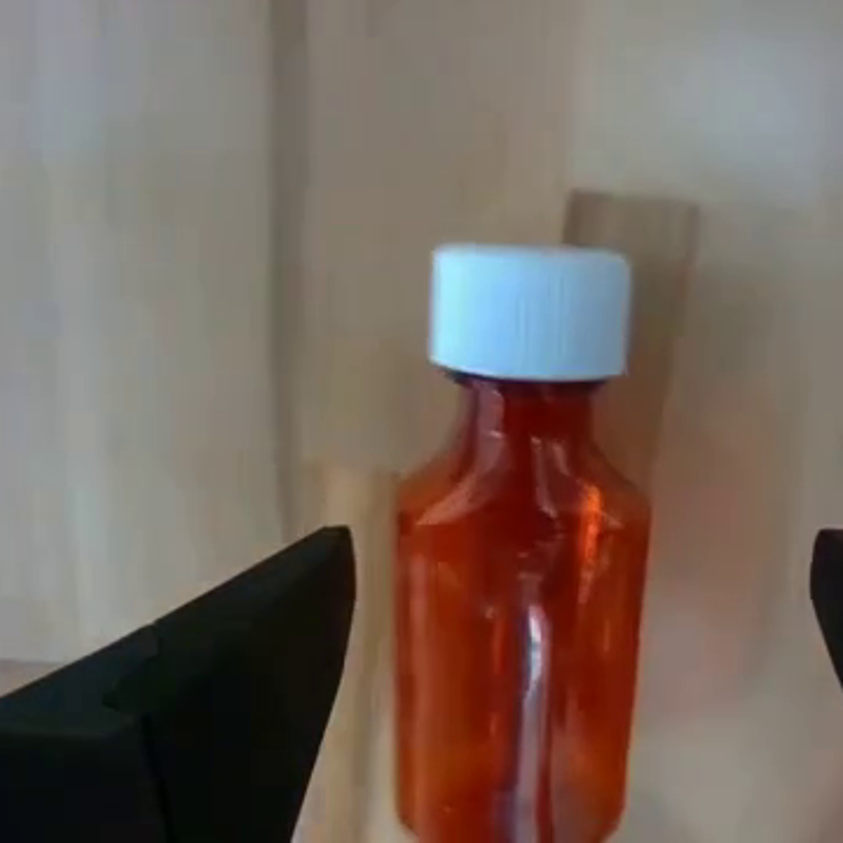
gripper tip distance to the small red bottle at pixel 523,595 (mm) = 11
